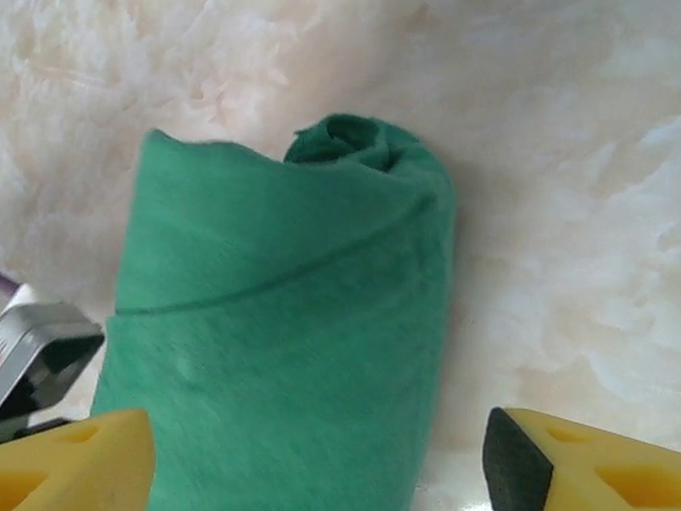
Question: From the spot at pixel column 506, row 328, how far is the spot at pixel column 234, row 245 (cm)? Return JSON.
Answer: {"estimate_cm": 13.4}

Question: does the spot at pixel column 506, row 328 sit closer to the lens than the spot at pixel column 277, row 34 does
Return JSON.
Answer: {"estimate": true}

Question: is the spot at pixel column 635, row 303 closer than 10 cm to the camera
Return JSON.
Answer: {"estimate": false}

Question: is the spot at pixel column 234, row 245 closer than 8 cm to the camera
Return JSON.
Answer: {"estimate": false}

